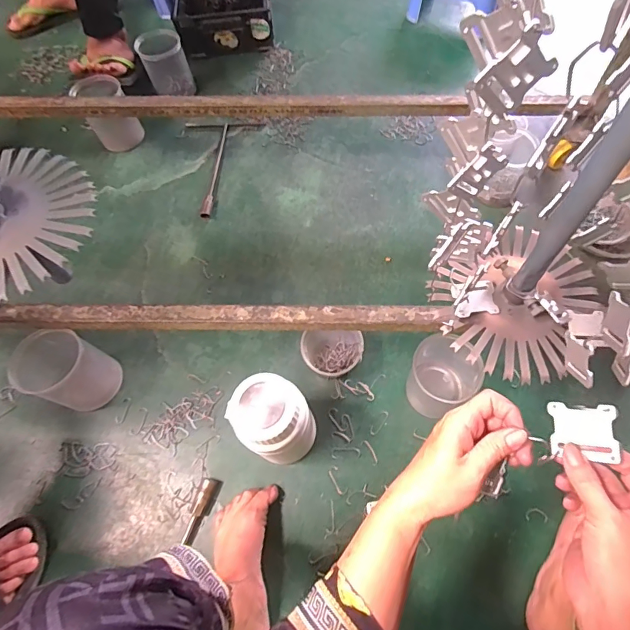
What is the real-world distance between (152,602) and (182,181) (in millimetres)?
846

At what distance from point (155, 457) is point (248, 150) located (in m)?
0.683

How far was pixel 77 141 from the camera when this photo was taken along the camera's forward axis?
3.537ft

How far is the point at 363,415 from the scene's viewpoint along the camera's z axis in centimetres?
74.0

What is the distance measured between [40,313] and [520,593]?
80.0 cm

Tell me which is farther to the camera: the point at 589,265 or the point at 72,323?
the point at 72,323

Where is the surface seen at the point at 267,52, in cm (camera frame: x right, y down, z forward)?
(-13.2, -74.4, 117.6)

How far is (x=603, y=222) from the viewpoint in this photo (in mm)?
462

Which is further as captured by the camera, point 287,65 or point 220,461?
point 287,65

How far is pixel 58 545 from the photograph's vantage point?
0.712m

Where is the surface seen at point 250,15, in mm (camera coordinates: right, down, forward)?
(-173, -819, 1130)

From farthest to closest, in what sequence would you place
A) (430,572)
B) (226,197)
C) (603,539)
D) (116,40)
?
(116,40)
(226,197)
(430,572)
(603,539)

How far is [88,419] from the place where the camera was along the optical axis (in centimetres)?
78.5

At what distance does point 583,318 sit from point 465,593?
0.427m

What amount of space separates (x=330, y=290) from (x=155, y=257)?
1.207 feet

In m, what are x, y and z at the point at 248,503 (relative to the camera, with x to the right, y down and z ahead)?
(-0.091, 0.269, 0.671)

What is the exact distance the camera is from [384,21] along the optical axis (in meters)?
1.202

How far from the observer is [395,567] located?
34.4 centimetres

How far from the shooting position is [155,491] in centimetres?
73.3

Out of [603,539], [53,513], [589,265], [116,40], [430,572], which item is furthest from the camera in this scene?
[116,40]

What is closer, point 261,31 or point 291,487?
point 291,487

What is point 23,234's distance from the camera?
0.494 meters

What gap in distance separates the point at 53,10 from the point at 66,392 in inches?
48.09
